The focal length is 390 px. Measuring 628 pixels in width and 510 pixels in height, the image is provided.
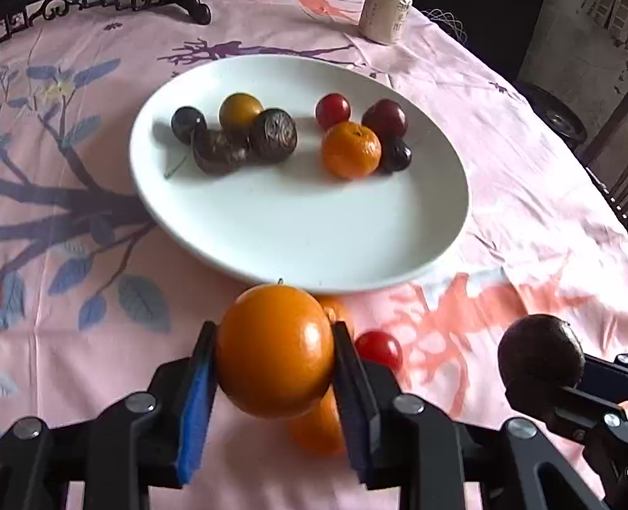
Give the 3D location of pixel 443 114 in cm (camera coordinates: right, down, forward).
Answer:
(14.7, -15.3, 39.2)

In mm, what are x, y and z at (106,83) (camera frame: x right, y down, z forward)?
(-202, -169, 312)

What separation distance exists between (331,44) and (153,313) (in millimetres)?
402

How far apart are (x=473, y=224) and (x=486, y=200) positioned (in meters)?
0.039

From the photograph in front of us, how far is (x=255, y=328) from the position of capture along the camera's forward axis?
10.2 cm

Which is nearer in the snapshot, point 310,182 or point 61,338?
point 61,338

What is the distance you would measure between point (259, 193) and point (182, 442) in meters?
0.213

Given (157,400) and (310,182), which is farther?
(310,182)

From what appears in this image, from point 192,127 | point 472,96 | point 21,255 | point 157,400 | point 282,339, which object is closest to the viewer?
point 157,400

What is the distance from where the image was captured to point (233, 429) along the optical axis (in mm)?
182

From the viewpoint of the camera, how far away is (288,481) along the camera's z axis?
0.565 feet

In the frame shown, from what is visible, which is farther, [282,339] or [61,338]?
[61,338]

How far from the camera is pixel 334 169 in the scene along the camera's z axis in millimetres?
281

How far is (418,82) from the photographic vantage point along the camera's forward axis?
16.31 inches

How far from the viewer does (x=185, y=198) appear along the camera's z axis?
0.806 ft

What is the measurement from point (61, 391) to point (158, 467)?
14.9 cm

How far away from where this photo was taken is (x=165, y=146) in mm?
261

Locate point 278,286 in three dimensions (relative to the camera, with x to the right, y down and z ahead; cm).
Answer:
(-1.1, 1.0, 11.5)

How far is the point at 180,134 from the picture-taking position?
0.262 metres

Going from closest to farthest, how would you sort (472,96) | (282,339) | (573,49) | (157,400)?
1. (157,400)
2. (282,339)
3. (472,96)
4. (573,49)

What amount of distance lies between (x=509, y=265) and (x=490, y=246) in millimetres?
23

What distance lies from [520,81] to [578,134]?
12.71 inches

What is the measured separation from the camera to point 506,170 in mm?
359
